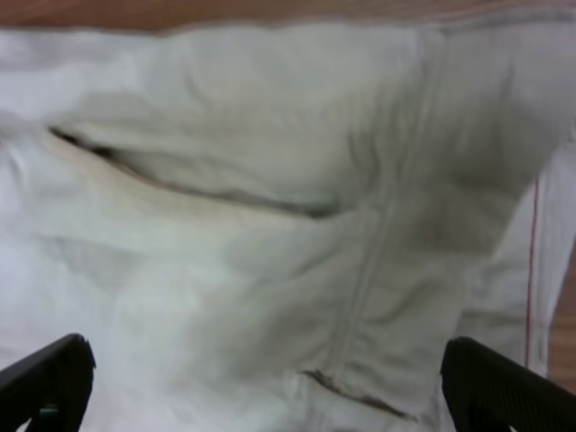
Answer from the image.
(1) Estimate depth: point (213, 304). Use millimetres. No need to be exact.
Solution: 239 mm or so.
(2) What is the depth value of point (46, 285) (millimetres)? No need to be exact.
Solution: About 268 mm.
(3) camera to point (556, 181) distance pls
Use millimetres. No need to be exact.
Solution: Depth: 195 mm.
(4) Calculate the distance from point (570, 185) to point (46, 285). Use millimetres. No need to be exact.
Solution: About 324 mm, straight-line.
(5) Looking at this photo, what's the depth of point (559, 287) (millimetres)? No need to be exact.
Solution: Close to 198 mm.
